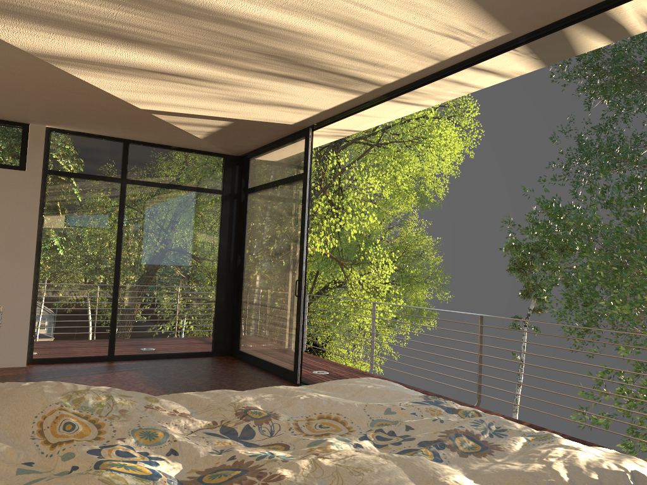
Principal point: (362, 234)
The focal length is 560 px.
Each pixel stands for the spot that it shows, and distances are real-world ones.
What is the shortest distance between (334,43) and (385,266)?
846cm

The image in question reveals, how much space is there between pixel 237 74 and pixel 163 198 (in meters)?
3.46

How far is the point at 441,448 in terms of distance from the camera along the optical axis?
162cm

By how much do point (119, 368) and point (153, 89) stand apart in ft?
10.9

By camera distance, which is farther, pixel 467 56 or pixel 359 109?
pixel 359 109

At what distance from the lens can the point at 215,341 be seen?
6789 mm

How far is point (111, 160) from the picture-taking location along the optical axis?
246 inches

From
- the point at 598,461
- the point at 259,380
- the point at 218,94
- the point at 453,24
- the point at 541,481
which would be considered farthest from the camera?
the point at 259,380

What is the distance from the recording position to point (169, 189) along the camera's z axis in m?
6.56

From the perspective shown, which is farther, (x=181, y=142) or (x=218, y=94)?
(x=181, y=142)

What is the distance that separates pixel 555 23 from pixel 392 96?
1602 mm

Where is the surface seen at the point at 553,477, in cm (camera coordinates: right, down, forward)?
(46, 59, 136)

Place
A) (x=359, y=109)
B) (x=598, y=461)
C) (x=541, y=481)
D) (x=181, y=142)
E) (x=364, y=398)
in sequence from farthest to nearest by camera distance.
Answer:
(x=181, y=142) > (x=359, y=109) > (x=364, y=398) > (x=598, y=461) > (x=541, y=481)

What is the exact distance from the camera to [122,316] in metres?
6.24

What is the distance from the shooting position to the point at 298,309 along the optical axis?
5377 mm

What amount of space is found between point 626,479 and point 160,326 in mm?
5906

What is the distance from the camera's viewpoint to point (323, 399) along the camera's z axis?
80.8 inches

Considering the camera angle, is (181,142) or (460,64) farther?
(181,142)

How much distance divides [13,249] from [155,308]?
1.55 m

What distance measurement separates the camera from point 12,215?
221 inches

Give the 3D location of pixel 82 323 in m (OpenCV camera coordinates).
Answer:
(-3.02, 0.96, 6.02)

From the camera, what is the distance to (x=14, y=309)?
560cm

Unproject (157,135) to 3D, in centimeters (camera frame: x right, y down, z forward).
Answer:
(-210, -101, 570)
